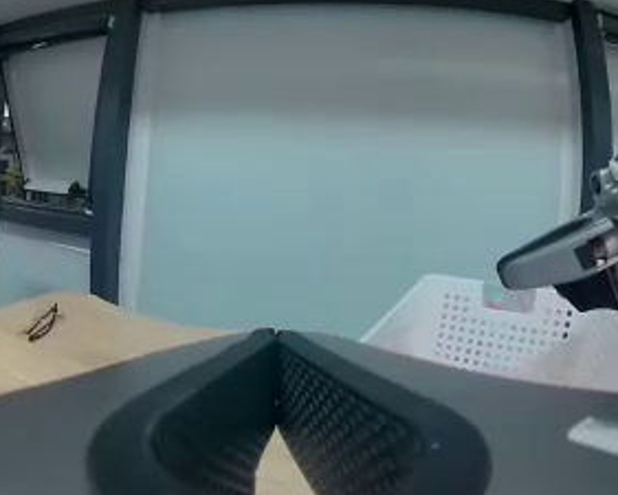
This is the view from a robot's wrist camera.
Question: Find the basket and give the pixel.
Answer: x=469, y=324

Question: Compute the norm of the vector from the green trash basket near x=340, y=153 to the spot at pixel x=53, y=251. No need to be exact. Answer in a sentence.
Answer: No green trash basket in view, so I can't say.

Question: For this image, determine the depth of the spot at pixel x=394, y=69. No need to be exact. Answer in a sentence.
Answer: Looking through the camera, the spot at pixel x=394, y=69 is about 1012 mm away.

